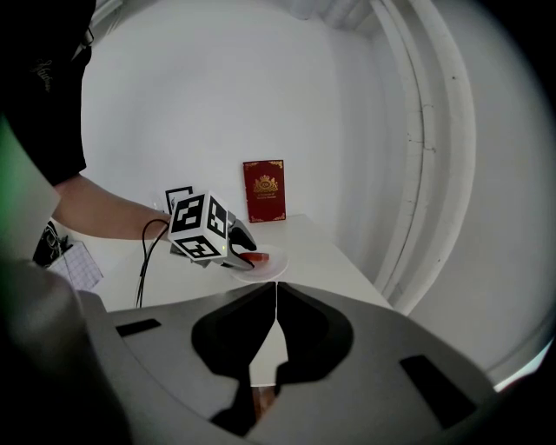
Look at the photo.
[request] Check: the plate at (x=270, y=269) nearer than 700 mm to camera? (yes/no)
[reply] yes
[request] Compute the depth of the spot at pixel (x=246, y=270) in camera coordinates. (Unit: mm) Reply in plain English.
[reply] Roughly 292 mm from the viewpoint.
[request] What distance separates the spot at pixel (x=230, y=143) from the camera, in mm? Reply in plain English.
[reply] I'd say 512 mm.
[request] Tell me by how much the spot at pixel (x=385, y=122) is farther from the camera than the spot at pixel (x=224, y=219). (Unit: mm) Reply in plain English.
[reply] The gap is 334 mm.
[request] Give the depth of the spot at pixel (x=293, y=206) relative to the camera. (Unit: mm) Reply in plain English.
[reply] The spot at pixel (x=293, y=206) sits about 645 mm away.
